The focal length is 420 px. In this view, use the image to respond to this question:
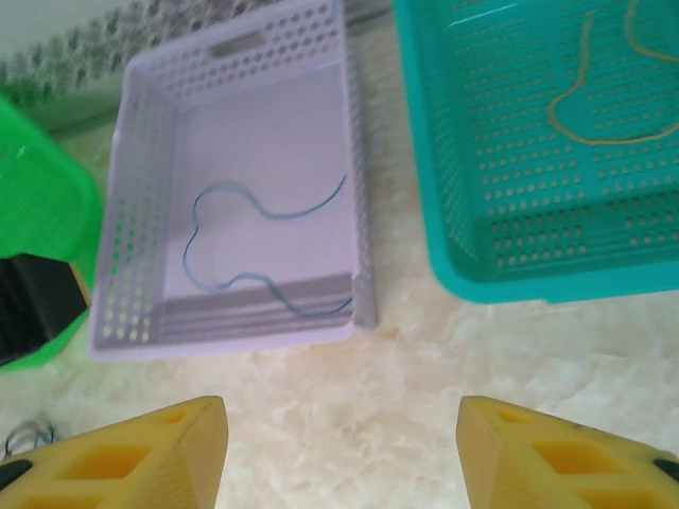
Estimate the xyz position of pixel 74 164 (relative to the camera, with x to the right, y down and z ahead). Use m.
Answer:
(-0.268, -0.095, 0.417)

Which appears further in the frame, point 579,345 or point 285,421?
point 285,421

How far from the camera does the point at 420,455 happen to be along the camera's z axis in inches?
12.93

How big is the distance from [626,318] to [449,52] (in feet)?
0.97

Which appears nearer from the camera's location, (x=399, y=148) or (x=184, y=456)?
(x=184, y=456)

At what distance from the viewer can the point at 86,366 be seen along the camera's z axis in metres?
0.46

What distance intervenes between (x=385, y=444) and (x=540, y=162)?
0.896ft

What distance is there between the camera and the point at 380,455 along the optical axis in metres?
0.34

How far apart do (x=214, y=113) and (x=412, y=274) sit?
318mm

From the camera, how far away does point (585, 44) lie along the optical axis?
0.38 m

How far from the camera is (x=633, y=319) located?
308 millimetres

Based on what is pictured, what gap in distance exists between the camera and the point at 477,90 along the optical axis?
1.310 feet

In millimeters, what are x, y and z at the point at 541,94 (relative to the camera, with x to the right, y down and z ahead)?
(184, -150, 378)

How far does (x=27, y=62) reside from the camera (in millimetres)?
521

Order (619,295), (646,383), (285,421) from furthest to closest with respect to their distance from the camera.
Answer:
(285,421)
(646,383)
(619,295)

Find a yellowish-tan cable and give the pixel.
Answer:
[594, 141]

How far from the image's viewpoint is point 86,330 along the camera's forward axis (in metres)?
0.48

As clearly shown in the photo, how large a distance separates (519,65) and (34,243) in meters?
0.62
